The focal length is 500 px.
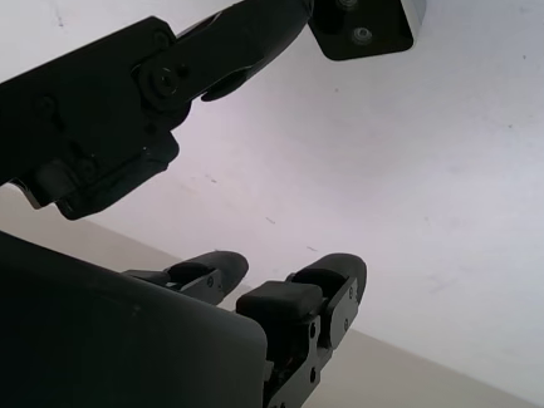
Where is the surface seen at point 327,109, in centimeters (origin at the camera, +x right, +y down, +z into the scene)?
(3.1, -5.3, 28.1)

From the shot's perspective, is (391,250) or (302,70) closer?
(302,70)

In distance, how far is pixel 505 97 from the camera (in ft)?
0.771

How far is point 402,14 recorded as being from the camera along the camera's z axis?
19.0 centimetres

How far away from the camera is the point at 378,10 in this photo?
192 mm

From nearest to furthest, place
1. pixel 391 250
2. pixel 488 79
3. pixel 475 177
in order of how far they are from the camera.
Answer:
pixel 488 79
pixel 475 177
pixel 391 250

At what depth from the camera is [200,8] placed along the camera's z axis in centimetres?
25.4

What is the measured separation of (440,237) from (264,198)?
5.20 inches

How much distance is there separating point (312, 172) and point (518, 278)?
0.171 meters

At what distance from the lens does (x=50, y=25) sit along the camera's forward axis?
1.004 ft

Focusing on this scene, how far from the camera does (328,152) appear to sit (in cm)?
31.5

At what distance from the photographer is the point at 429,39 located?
0.729 ft

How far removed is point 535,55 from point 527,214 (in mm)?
120

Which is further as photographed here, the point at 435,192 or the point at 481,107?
the point at 435,192

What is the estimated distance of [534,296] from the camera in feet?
1.266

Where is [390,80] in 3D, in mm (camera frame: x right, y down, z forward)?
(58, -61, 249)

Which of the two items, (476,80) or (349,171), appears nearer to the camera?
(476,80)

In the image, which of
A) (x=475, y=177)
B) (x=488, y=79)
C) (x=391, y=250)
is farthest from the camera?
(x=391, y=250)

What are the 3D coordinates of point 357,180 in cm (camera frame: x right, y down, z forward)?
(5.5, -1.6, 32.8)

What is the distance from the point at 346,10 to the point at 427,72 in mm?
62

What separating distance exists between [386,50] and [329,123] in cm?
8.6

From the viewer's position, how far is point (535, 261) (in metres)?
0.346

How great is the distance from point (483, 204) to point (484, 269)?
8.7cm
